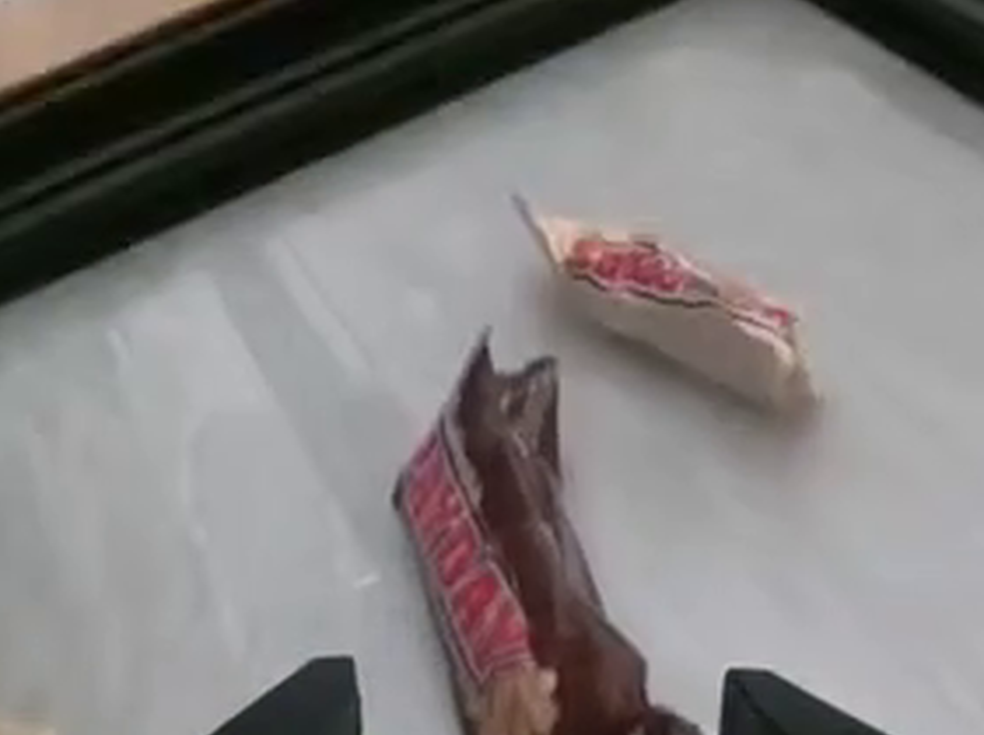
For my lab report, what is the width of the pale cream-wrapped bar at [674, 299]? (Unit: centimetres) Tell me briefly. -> The width of the pale cream-wrapped bar at [674, 299] is 1.9cm.
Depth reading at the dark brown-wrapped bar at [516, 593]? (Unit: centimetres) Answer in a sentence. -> In this image, the depth of the dark brown-wrapped bar at [516, 593] is roughly 17.1cm.
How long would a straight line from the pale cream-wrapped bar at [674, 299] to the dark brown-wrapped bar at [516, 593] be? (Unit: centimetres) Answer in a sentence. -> Measured in 3D, the distance from the pale cream-wrapped bar at [674, 299] to the dark brown-wrapped bar at [516, 593] is 7.6cm.
